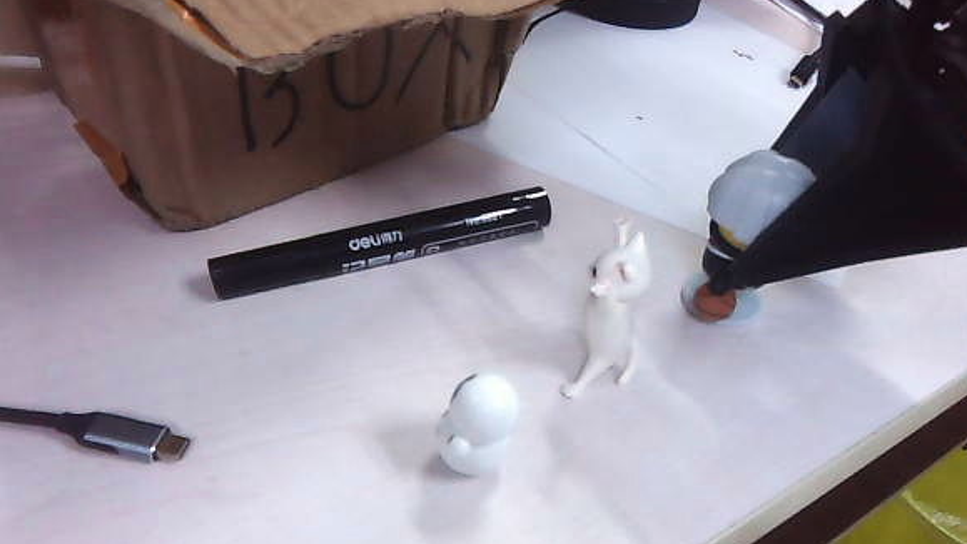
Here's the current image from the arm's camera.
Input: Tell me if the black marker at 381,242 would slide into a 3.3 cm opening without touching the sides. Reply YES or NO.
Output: YES
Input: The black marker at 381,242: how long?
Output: 0.140 m
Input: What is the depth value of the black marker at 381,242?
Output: 0.297 m
